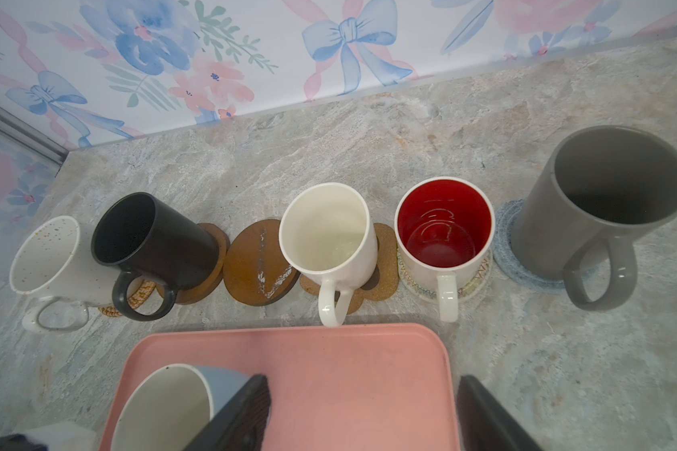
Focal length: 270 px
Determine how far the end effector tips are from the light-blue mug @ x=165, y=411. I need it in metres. 0.233m.
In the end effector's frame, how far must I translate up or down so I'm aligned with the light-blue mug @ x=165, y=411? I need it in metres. Down 0.138m.
